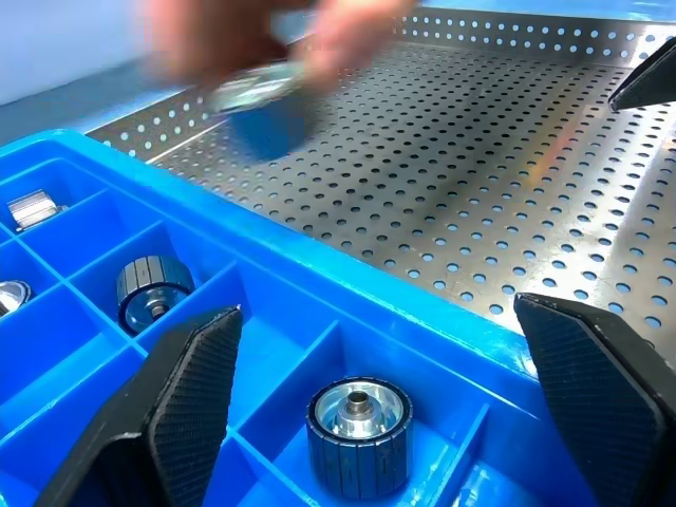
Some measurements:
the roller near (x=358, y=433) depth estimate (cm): 13.1
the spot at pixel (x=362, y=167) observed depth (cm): 32.1
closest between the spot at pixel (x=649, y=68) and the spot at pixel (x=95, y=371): spot at pixel (x=95, y=371)
